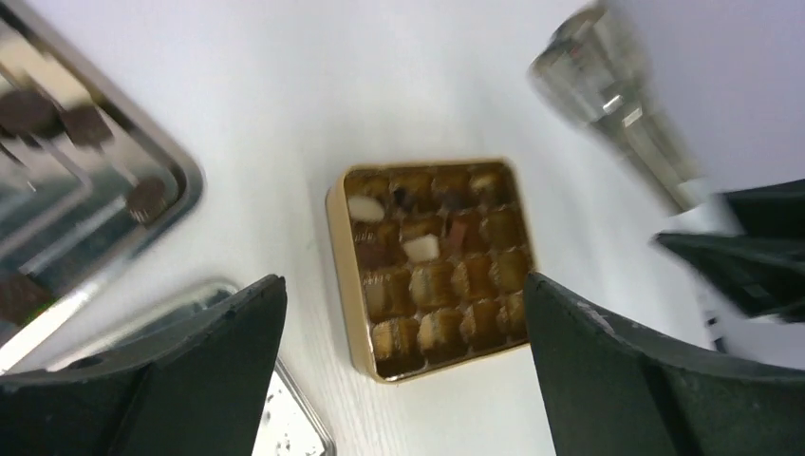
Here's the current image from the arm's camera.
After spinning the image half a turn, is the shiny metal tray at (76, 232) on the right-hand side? yes
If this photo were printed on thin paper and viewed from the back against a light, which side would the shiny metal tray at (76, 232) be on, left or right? right
